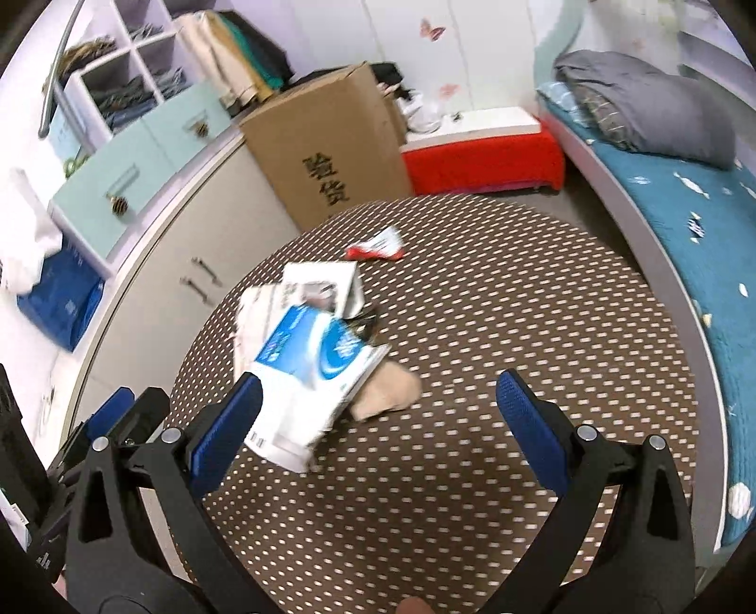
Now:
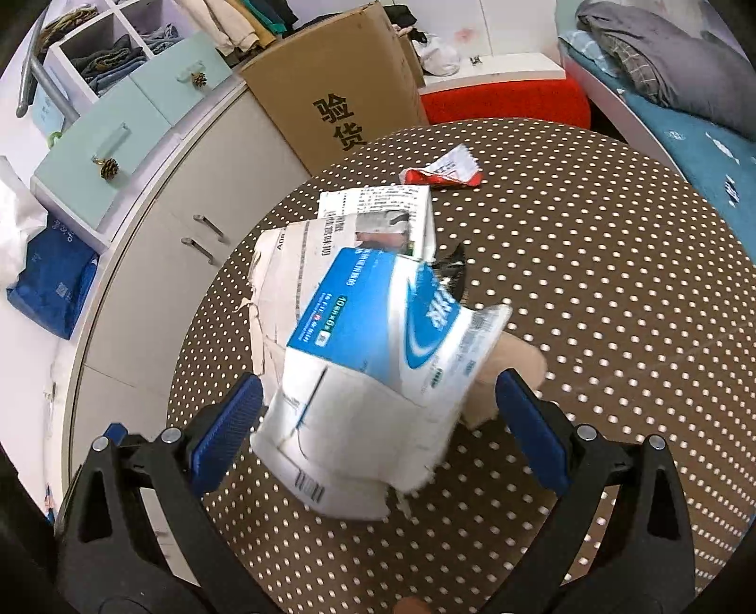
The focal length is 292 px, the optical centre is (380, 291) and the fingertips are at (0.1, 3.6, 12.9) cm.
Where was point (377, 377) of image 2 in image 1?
[301, 382]
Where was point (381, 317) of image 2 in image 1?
[305, 347]
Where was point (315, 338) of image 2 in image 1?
[269, 357]
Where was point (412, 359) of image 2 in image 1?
[324, 374]
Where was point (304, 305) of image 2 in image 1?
[267, 339]
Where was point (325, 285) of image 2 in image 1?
[279, 327]
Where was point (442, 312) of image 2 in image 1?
[346, 348]
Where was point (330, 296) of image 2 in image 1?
[281, 334]
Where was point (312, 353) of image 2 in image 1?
[267, 364]
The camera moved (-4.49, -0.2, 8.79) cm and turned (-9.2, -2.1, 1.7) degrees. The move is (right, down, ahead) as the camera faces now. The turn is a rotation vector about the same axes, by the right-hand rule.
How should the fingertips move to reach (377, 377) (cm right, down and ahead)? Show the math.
Match in image 1: (301, 382)
Lens distortion: too large to triangulate
Depth by eye ≈ 10.5 cm
Right of the camera = (x − centre x) × depth / focal length = (377 − 380) × 10.5 / 292 = -0.1 cm
Down from the camera = (y − centre y) × depth / focal length = (377 − 291) × 10.5 / 292 = 3.1 cm
Offset = (right, down, depth) − fingertips = (-0.1, 3.1, 10.5) − (0.1, 3.6, 12.9) = (-0.2, -0.5, -2.4) cm
Between the fingers? maybe
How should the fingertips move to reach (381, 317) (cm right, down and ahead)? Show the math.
Match in image 1: (305, 347)
Lens distortion: small
With the camera's turn undone = (305, 347) rotated by (9.2, 2.1, -1.7) degrees = (319, 301)
Parallax in x = 319 − 381 = -62 px
Pixels from centre = 319 − 380 = -61 px
Depth = (focal length × move right − pixels from centre × move ahead) / parallax = (292 × (-4.49) − (-61) × 8.79) / (-62) = (-1311.08 − (-536.19)) / (-62) = -774.89 / (-62) = 12.5 cm
Right of the camera = (x − centre x) × depth / focal length = (381 − 380) × 12.5 / 292 = 0.0 cm
Down from the camera = (y − centre y) × depth / focal length = (317 − 291) × 12.5 / 292 = 1.1 cm
Offset = (right, down, depth) − fingertips = (0.0, 1.1, 12.5) − (0.1, 3.6, 12.9) = (-0.1, -2.5, -0.4) cm
Between the fingers? no
